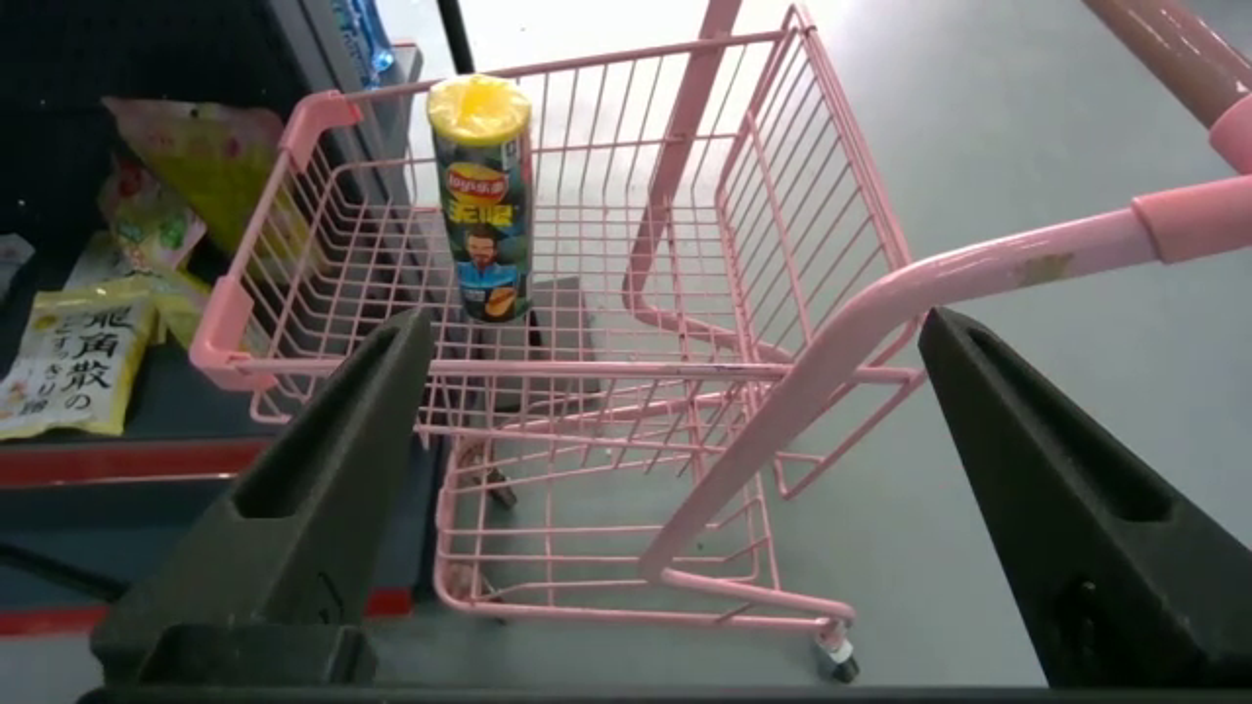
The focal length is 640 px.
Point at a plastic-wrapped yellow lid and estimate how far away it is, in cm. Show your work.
Position in the image: (476, 104)
Edge pixels: (427, 110), (529, 110)
Size in the image = 529 - 427 = 102 px
Real size: about 6.2 cm
Depth = focal length * real size / size in the image = 640 * 6.2 / 102 = 38.9 cm
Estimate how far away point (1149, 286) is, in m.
1.315
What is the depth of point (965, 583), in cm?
95.5
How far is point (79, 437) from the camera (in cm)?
57.4
